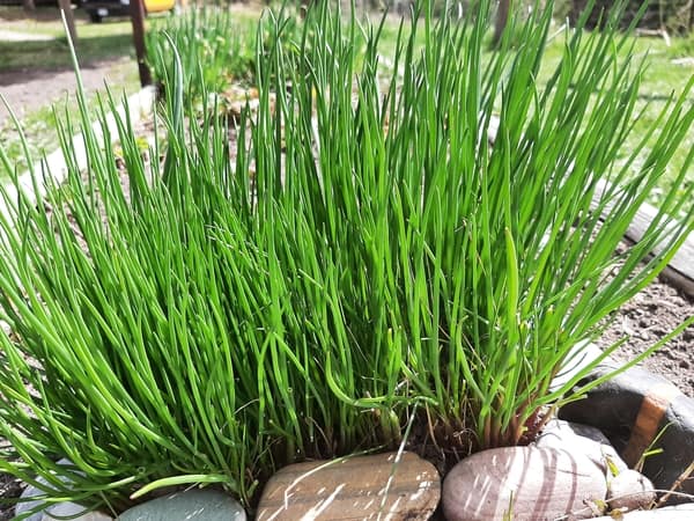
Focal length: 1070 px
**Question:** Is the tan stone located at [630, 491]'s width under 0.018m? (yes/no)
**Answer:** no

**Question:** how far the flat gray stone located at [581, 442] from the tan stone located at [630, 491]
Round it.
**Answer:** roughly 0.07m

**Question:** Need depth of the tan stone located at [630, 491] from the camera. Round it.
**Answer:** roughly 0.93m

